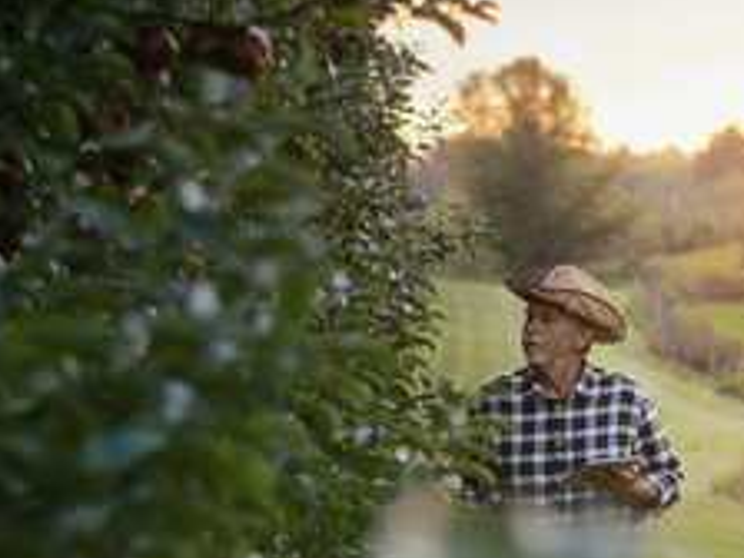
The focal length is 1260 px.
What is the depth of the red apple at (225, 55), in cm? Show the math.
Endpoints: (186, 40), (275, 61)
Real span: about 10.9 cm
Span in the image = sqrt((275 - 186)^2 + (61 - 40)^2) = 91 px
Depth = focal length * real span / span in the image = 1260 * 10.9 / 91 = 150.9 cm
